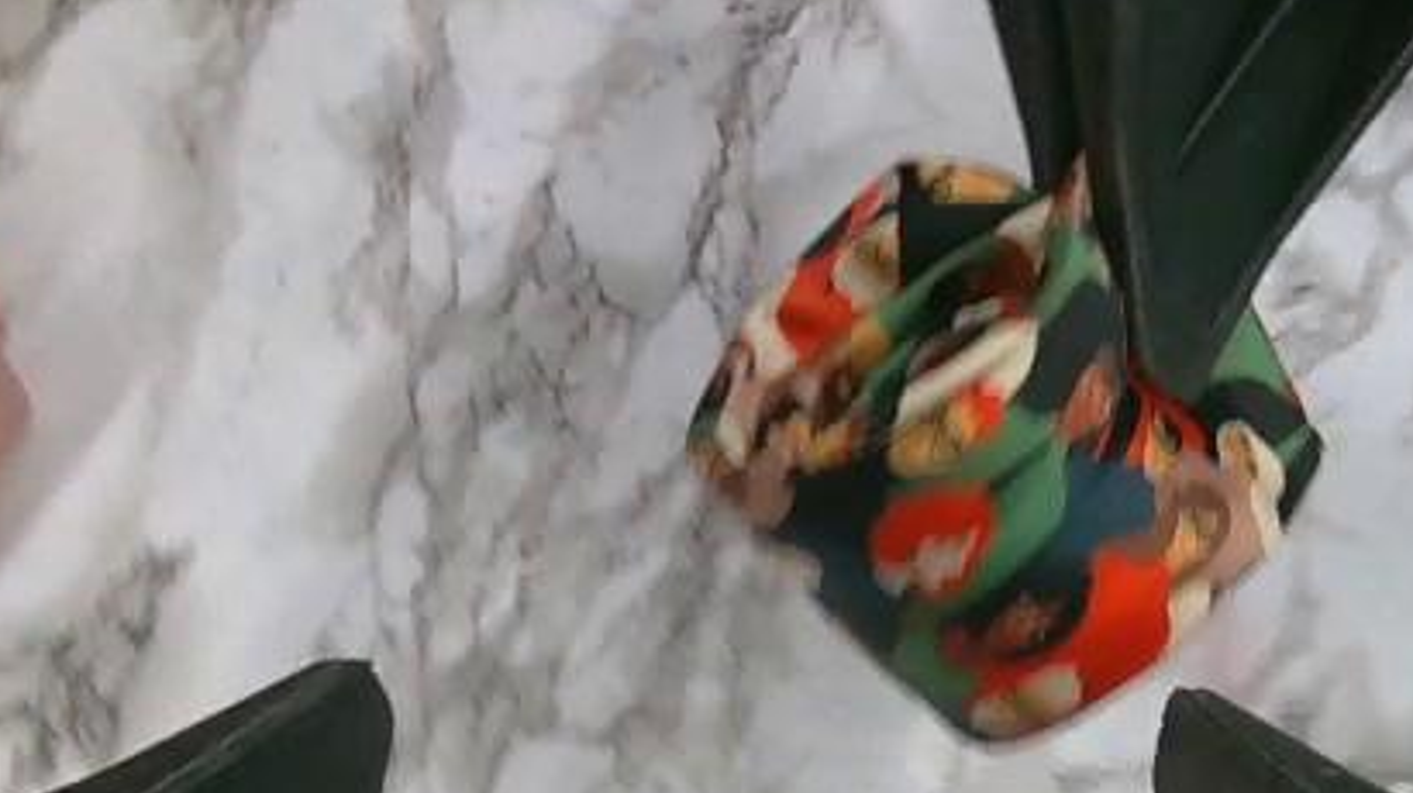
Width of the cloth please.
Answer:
around 6.2cm
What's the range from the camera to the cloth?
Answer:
around 18.4cm
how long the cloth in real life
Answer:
around 8.7cm
